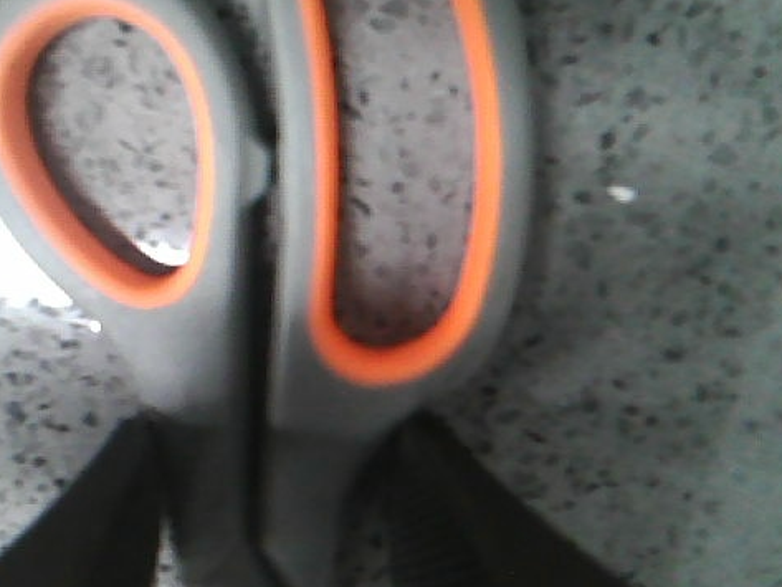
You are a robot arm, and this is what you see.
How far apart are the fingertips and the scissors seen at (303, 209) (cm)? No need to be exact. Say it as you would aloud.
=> Four centimetres
